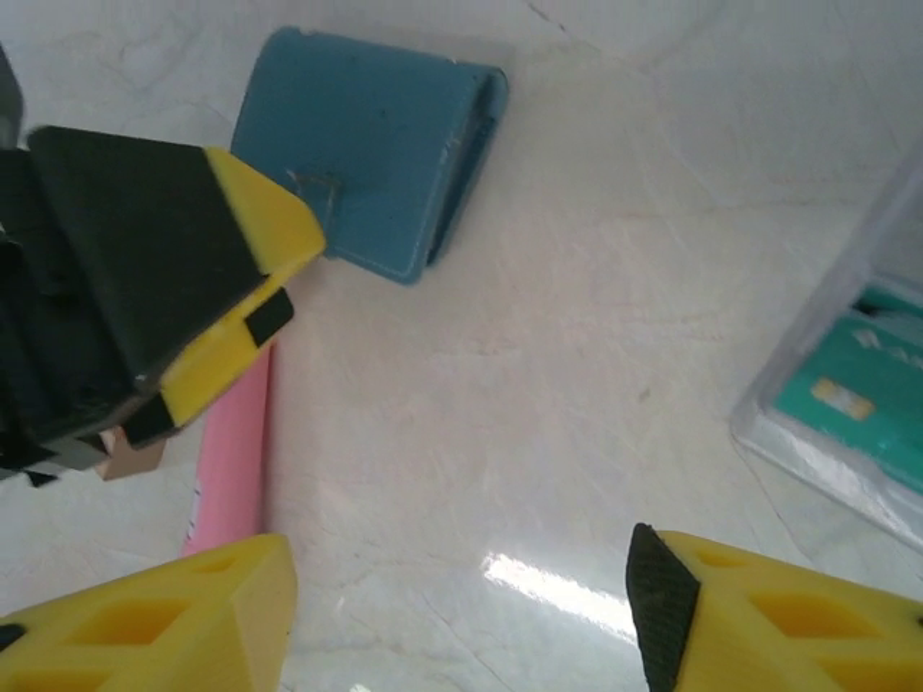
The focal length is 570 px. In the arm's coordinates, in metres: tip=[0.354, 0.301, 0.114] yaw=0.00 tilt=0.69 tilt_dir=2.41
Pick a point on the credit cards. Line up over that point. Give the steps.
Credit cards: at (866, 389)
Going straight down, the gripper lands at: (629, 451)
Error right in the picture ≈ 0.059 m
Error up in the picture ≈ 0.025 m
Picture right, in the arm's axes = (cos(yaw), sin(yaw)) = (cos(0.00), sin(0.00)) = (1.000, 0.000)
Picture up, in the arm's axes = (-sin(yaw), cos(yaw)) = (0.000, 1.000)
Move = error right × picture right + error up × picture up = 0.059 × (1.000, 0.000) + 0.025 × (0.000, 1.000) = (0.059, 0.025) m
New position = tip + move = (0.354, 0.301) + (0.059, 0.025) = (0.413, 0.326) m
Distance to move = √(0.059² + 0.025²) = 0.064 m
Already lined up (within 0.02 m)? 0.064 ≥ 0.02, so no
